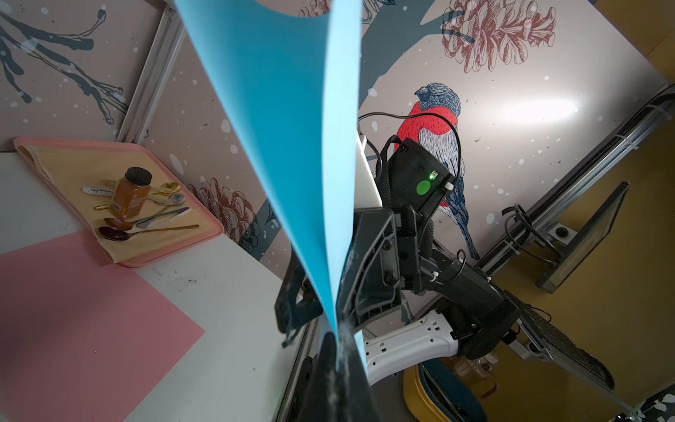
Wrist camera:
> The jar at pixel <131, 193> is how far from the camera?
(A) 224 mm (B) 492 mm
(B) 492 mm
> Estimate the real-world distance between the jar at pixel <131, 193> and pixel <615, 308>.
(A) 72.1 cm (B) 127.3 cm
(B) 127.3 cm
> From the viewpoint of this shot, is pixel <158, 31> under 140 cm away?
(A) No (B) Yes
(B) Yes
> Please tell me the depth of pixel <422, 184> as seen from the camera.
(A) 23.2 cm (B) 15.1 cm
(A) 23.2 cm
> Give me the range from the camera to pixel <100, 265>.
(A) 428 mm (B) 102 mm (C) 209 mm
(A) 428 mm
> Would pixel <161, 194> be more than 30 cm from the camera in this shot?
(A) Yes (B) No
(A) Yes
